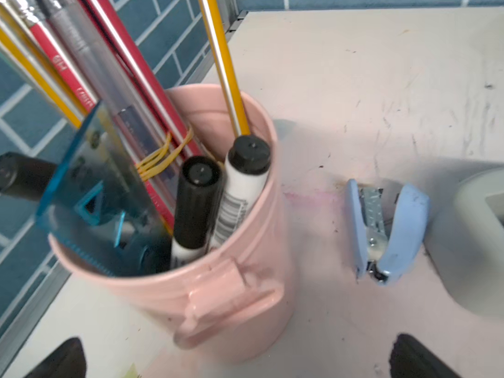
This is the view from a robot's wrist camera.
Prompt: How far ahead, along the approach direction, is the pink cup @ (x=239, y=281) from the gripper fingers?
Response: 0.015 meters or so.

Prompt: The pink cup @ (x=239, y=281): how far above or below the gripper axis, as the wrist camera sees it?
Response: That's 0.007 meters up, gripper frame.

